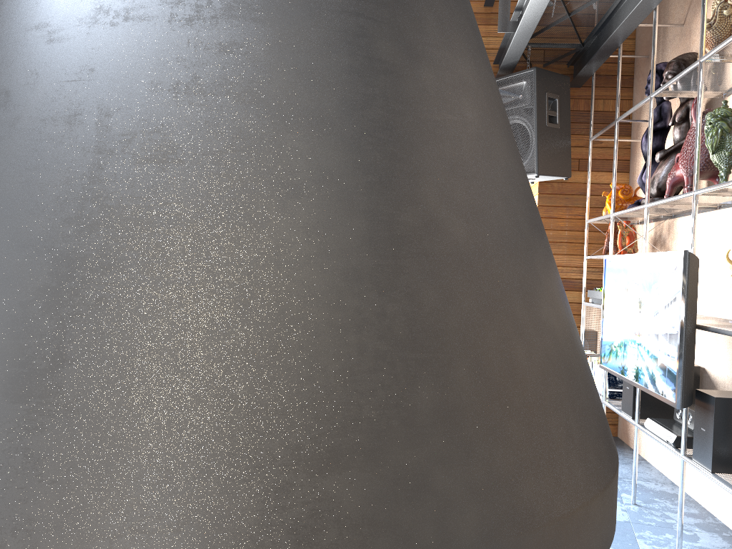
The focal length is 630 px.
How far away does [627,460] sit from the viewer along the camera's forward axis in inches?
161

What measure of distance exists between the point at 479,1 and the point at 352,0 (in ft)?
14.7

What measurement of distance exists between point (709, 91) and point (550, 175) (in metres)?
1.12

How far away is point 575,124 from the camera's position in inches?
185

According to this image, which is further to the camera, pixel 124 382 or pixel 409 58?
pixel 409 58

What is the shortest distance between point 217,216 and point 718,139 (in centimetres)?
253

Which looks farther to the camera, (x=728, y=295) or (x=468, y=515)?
(x=728, y=295)

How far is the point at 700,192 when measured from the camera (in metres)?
2.67

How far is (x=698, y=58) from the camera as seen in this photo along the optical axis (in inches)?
122

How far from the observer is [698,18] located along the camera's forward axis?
11.9 feet

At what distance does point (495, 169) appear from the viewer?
2.53 ft

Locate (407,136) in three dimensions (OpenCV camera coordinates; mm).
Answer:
(44, -146, 679)

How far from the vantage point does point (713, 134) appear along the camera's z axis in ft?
8.32

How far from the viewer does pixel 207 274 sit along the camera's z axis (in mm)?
559

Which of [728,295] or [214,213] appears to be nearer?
[214,213]

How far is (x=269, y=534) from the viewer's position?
500 mm

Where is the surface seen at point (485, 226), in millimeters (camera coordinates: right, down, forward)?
(133, -52, 711)

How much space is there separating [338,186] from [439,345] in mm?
183

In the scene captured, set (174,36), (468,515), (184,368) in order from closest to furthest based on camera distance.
(184,368) < (468,515) < (174,36)

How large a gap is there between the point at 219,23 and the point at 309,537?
496 millimetres

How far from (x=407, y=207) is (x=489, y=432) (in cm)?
24

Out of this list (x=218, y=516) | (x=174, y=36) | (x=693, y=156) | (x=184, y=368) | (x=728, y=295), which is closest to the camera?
(x=218, y=516)

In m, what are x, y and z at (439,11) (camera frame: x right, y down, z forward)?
(0.09, -0.33, 0.80)
